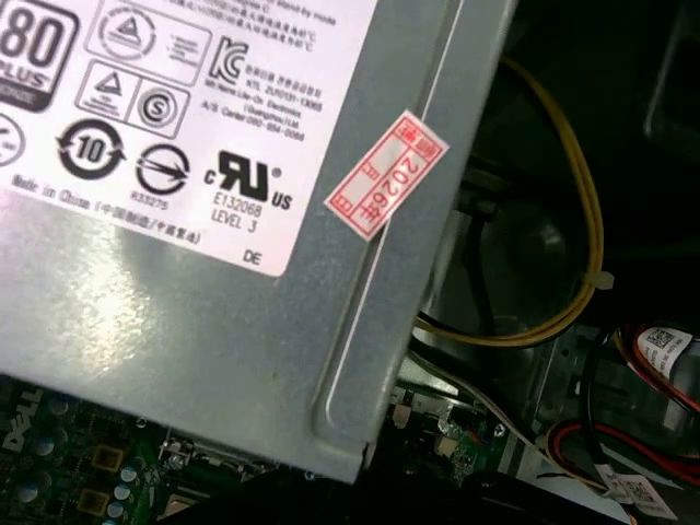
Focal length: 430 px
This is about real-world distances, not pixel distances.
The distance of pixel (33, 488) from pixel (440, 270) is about 7.8 inches.
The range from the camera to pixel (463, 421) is 7.6 inches.
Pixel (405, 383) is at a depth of 7.8 inches.
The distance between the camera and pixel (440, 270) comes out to 8.1 inches.
